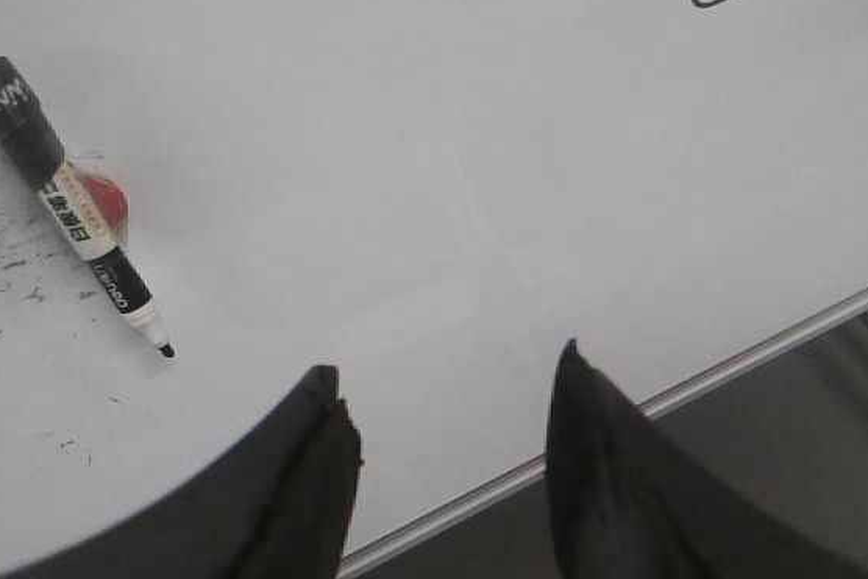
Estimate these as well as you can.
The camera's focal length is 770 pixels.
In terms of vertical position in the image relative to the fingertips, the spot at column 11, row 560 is further down.
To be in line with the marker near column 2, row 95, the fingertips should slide 15.9 centimeters left.
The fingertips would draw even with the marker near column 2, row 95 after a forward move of 18.4 centimeters.
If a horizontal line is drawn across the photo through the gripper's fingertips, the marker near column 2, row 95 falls above it.
